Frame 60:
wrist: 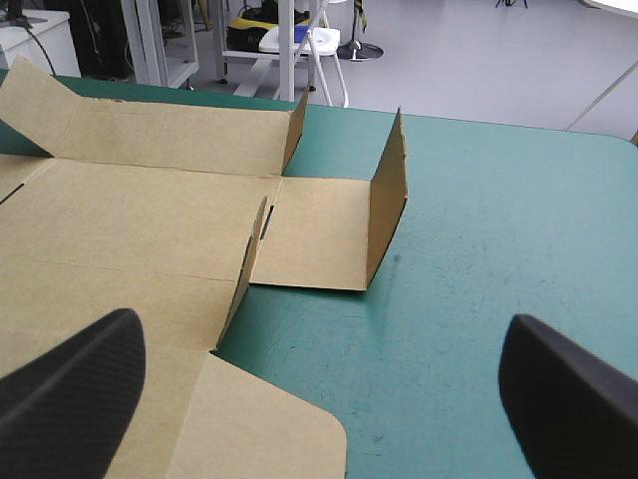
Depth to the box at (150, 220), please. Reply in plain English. It's 49.0 cm away.
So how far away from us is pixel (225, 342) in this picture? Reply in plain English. I'd say 37.1 cm.
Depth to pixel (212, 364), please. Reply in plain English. That's 34.7 cm.
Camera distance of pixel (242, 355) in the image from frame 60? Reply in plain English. Around 36.2 cm.
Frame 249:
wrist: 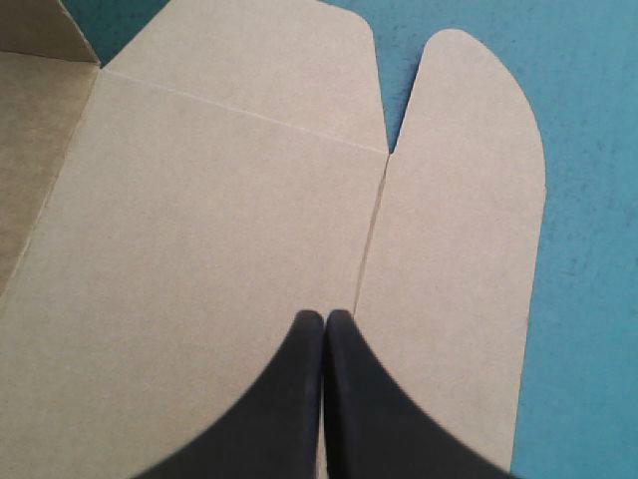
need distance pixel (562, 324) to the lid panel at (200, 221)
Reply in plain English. Estimated: 22.4 cm.
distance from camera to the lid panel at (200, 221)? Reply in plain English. The camera is 29.5 cm from the lid panel at (200, 221).
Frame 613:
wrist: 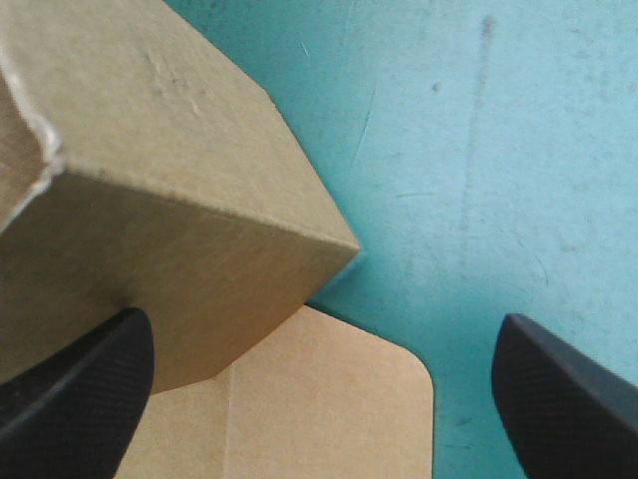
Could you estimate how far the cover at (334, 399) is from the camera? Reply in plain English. The depth is 23.8 cm.
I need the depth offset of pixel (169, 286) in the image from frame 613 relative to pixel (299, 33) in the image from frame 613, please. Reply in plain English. Close to -14.3 cm.
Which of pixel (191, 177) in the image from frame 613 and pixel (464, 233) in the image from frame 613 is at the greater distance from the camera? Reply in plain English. I think pixel (464, 233) in the image from frame 613.
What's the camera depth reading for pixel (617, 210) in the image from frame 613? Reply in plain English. 21.7 cm from the camera.
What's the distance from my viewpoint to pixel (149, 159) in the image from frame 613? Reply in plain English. I'd estimate 10.2 cm.
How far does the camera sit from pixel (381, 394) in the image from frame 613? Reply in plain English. It's about 23.2 cm away.
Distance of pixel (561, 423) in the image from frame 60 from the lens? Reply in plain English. Maybe 9.6 cm.
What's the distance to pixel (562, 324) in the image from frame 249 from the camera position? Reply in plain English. 29.5 cm from the camera.
